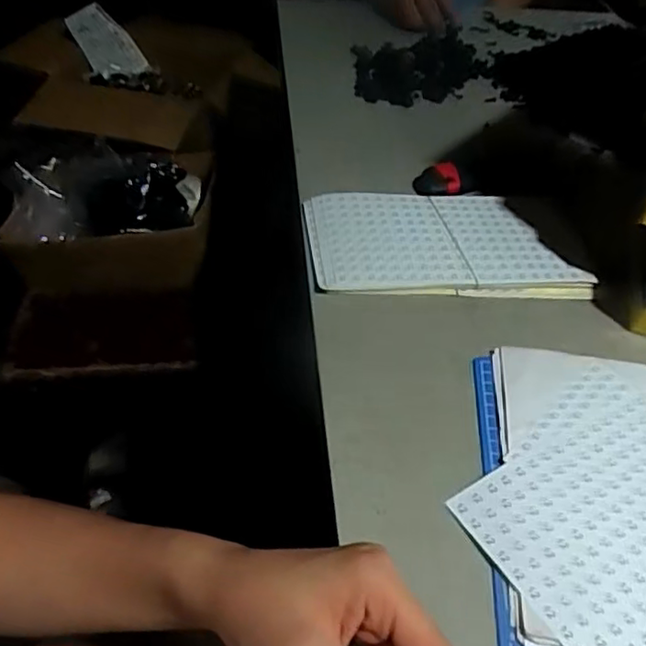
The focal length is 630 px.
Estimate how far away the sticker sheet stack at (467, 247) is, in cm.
55.8
